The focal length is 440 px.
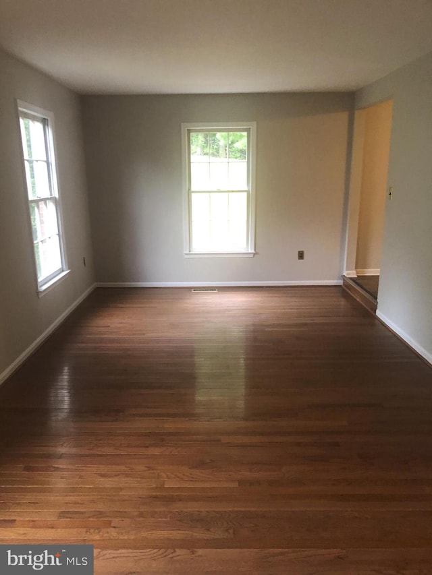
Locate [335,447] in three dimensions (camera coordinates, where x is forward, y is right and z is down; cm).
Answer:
(249, 68, 91)

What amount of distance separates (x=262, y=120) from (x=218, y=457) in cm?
423

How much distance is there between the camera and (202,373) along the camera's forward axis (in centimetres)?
342

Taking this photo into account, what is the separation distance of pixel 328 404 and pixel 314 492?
876 millimetres

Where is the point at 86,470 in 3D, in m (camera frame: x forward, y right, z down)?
(2.32, -0.69, 0.97)

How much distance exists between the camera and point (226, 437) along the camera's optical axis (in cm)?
260

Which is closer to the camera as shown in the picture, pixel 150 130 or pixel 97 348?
pixel 97 348

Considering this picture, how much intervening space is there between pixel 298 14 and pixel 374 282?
367 cm

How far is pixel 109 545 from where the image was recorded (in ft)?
6.08

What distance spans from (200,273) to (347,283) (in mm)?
1935

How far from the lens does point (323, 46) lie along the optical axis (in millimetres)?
3229

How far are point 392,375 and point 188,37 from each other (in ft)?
9.39

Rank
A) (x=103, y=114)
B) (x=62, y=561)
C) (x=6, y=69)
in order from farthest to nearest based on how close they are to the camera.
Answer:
(x=103, y=114), (x=6, y=69), (x=62, y=561)

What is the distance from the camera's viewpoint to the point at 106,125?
538 cm

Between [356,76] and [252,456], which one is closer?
[252,456]

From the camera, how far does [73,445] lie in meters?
2.53

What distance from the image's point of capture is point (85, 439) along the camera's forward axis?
2.59 m

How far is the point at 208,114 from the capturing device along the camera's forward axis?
534 cm

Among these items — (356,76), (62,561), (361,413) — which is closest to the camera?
(62,561)

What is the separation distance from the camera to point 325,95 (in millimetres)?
5293

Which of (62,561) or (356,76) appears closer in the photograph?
(62,561)

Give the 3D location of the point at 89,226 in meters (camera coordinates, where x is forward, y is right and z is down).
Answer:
(5.61, -1.62, -0.78)

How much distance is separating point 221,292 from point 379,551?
4.03 metres
